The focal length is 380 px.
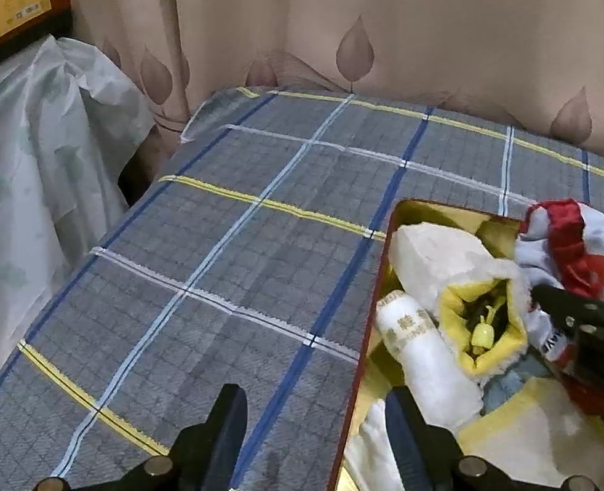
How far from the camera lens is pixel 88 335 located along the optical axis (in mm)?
245

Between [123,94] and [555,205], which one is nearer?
[555,205]

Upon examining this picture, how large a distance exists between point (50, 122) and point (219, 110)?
0.35m

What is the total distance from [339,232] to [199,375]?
15.6 centimetres

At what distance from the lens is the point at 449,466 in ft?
0.23

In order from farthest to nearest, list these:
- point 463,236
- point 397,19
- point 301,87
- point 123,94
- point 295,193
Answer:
point 123,94, point 301,87, point 397,19, point 295,193, point 463,236

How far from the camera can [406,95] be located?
45.4 centimetres

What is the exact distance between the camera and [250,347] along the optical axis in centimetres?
23.5

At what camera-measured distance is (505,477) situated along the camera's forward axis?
0.06m

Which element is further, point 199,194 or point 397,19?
point 397,19

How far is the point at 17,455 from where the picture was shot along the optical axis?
0.578ft

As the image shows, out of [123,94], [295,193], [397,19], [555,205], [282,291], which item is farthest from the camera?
[123,94]

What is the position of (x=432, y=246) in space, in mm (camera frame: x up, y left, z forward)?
(1, -78, 216)

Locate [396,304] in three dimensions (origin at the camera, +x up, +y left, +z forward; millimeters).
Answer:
(-30, -49, 189)

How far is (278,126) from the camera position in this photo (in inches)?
16.92

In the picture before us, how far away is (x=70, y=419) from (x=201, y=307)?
0.408 feet

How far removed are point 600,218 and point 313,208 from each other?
0.23 metres

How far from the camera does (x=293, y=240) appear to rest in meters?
0.30

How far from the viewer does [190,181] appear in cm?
36.5

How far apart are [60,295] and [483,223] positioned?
341 mm

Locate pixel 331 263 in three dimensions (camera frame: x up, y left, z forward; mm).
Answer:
(-14, -22, 282)

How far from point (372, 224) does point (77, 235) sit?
2.057 ft

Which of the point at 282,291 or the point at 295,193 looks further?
the point at 295,193
